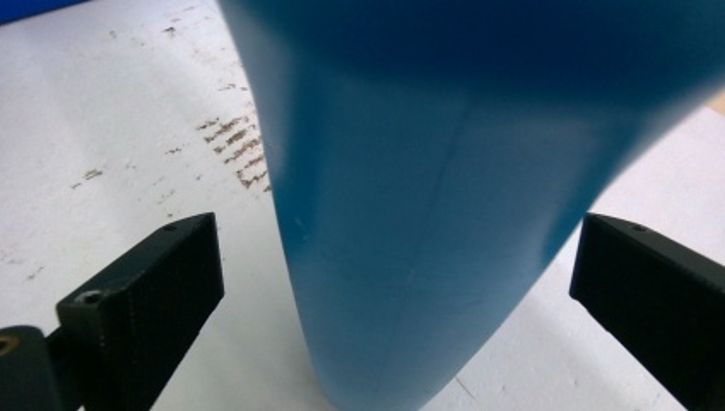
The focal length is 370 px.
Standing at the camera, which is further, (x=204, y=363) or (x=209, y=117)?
(x=209, y=117)

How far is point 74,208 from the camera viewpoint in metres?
0.190

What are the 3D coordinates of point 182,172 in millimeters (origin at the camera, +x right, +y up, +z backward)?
(-99, 19, -206)

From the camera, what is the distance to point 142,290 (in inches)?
2.52

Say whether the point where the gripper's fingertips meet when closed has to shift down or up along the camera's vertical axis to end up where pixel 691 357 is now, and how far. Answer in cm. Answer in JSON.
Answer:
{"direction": "down", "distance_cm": 1.9}

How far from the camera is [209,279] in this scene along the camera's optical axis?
3.44 inches

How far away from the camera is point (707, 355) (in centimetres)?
6.4

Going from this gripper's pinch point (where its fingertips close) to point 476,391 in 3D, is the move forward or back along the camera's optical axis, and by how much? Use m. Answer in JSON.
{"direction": "forward", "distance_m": 0.036}

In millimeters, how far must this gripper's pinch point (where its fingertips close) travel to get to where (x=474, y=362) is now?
81

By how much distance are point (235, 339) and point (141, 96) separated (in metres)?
0.177

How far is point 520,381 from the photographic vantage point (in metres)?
0.151

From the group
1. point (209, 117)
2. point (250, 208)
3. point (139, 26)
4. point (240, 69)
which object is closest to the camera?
point (250, 208)

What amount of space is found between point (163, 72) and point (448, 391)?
26.1cm

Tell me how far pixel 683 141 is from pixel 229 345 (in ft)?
0.940

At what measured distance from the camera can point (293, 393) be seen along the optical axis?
0.146 meters

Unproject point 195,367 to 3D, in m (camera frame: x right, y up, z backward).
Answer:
(-0.067, -0.065, -0.150)

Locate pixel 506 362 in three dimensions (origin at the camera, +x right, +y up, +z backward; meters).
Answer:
(0.061, -0.065, -0.155)

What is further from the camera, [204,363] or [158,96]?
[158,96]

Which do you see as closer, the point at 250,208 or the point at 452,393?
the point at 452,393

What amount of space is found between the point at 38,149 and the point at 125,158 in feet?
0.168

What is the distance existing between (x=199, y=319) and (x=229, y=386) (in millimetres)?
80

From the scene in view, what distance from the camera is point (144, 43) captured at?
0.892 ft

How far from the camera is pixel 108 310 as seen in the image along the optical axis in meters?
0.057

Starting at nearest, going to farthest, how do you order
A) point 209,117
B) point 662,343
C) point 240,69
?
point 662,343, point 209,117, point 240,69

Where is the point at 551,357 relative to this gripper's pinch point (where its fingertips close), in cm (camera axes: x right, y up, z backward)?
(7.2, -5.6, -4.4)

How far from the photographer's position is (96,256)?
17.5cm

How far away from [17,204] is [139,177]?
0.059 meters
